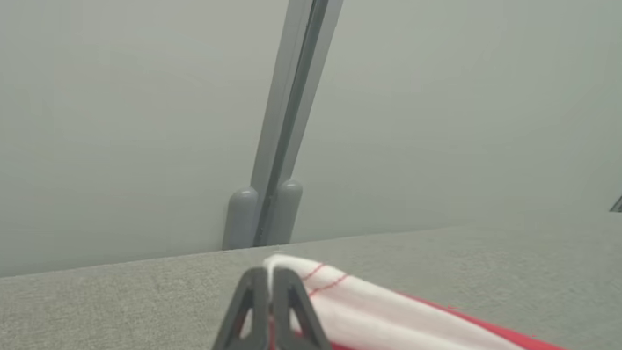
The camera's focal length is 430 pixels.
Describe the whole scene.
A dark gripper reaches in from the bottom edge, at a white cloth with red stripes. The cloth is in front of a grey, speckled surface. Behind that are smooth, pale grey-green panels, with slanted grey strips between them and two rounded grey pieces at the base.

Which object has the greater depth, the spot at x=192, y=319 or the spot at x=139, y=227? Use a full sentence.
Comparing the spot at x=139, y=227 and the spot at x=192, y=319, the more distant object is the spot at x=139, y=227.

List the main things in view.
Gripper fingers, white and red striped cloth, grey speckled surface, pale panels, grey frame strips with rounded ends

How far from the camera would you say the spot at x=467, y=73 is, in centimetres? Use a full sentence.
From where the picture was taken, the spot at x=467, y=73 is about 63.8 cm away.

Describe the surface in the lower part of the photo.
It is a grey, speckled surface that looks like fabric or carpet.

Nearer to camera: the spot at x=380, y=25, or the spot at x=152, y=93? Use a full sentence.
Depth-wise, of the spot at x=380, y=25 and the spot at x=152, y=93, the nearer is the spot at x=152, y=93.

